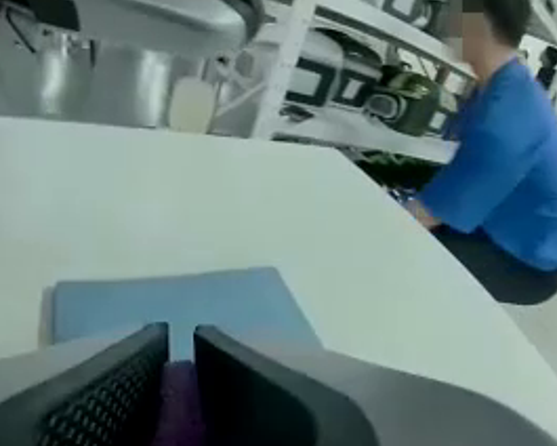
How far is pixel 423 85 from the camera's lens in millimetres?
1258

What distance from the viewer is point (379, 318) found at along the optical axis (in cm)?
24.4

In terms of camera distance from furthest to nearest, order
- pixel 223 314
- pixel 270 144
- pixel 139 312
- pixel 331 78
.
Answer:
pixel 331 78
pixel 270 144
pixel 223 314
pixel 139 312

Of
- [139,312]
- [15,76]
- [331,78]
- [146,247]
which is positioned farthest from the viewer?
[15,76]

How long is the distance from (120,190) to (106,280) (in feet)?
0.334

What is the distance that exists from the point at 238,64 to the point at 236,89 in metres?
0.085

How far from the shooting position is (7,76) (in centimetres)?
133.6

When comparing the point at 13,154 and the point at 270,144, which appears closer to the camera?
the point at 13,154

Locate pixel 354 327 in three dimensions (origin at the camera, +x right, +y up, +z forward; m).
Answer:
(0.054, -0.072, 0.228)

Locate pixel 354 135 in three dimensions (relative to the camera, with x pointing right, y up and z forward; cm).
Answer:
(26.6, 28.9, 108.7)

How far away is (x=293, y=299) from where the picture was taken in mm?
214

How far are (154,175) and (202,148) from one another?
0.094 meters

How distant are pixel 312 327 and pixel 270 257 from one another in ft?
0.216

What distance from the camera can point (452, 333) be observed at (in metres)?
0.264

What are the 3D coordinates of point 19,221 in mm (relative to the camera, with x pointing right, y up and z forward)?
(-171, -5, 168)

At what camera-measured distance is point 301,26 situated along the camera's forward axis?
2.341ft

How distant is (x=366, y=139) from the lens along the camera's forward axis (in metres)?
1.119

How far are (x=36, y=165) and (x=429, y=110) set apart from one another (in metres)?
1.512

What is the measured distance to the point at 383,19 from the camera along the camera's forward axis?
2.690 ft

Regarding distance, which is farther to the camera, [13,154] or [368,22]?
[368,22]

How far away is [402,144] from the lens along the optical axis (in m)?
1.255

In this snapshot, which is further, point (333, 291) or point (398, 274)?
point (398, 274)

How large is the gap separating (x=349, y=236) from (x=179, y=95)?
99.6 centimetres
